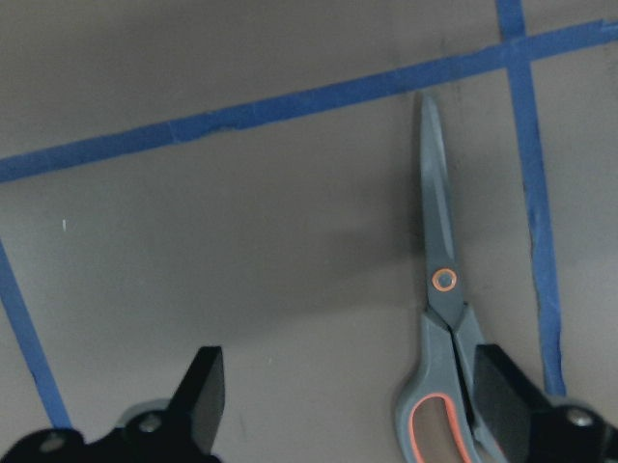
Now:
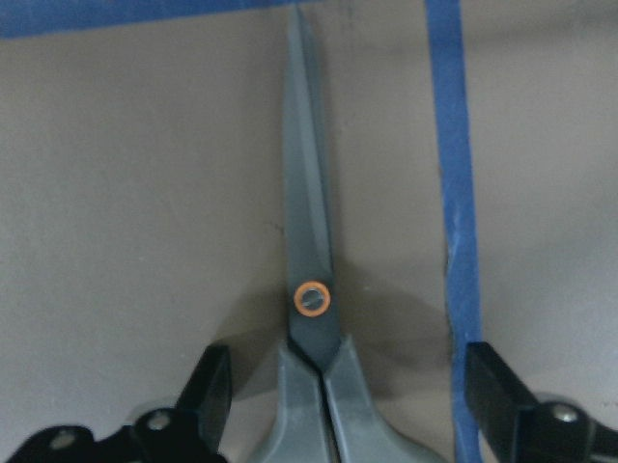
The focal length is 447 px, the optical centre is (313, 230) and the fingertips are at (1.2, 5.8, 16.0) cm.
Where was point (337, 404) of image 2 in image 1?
[464, 349]
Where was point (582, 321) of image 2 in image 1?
out of view
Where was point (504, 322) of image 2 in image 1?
[575, 287]
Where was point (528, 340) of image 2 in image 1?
[593, 299]
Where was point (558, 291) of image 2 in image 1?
[612, 263]
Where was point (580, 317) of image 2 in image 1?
out of view
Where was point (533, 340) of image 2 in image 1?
[596, 299]
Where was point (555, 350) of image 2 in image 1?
[613, 305]
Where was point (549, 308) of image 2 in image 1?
[607, 275]
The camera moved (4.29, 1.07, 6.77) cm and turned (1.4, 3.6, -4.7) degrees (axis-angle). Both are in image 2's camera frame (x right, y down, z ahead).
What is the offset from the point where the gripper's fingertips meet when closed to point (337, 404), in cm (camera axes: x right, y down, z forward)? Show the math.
In image 1: (464, 349)
Lens distortion: small
Without the rotation = (464, 349) rotated by (-1.4, -3.6, 4.7) degrees = (424, 369)
Parallax in x = 424 - 337 = 87 px
Pixels from centre = 424 - 313 = 111 px
Depth = (focal length * move right - pixels from centre * move ahead) / parallax = (447 * 4.29 - 111 * 6.77) / 87 = (1917.63 - 751.47) / 87 = 1166.16 / 87 = 13.4 cm
Right of the camera = (x - centre x) * depth / focal length = (337 - 313) * 13.4 / 447 = 0.7 cm
Down from the camera = (y - centre y) * depth / focal length = (404 - 230) * 13.4 / 447 = 5.2 cm
Offset = (right, down, depth) - fingertips = (0.7, 5.2, 13.4) - (1.2, 5.8, 16.0) = (-0.5, -0.6, -2.6) cm
Would closing now pinch that exact spot? maybe
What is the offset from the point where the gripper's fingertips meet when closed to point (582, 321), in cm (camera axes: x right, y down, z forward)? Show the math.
In image 1: out of view, so can't triangulate
Depth by eye ~ 14.3 cm
Right of the camera = (x - centre x) * depth / focal length = (582 - 313) * 14.3 / 447 = 8.6 cm
Down from the camera = (y - centre y) * depth / focal length = (321 - 230) * 14.3 / 447 = 2.9 cm
Offset = (right, down, depth) - fingertips = (8.6, 2.9, 14.3) - (1.2, 5.8, 16.0) = (7.4, -2.9, -1.7) cm
Would closing now pinch that exact spot? no
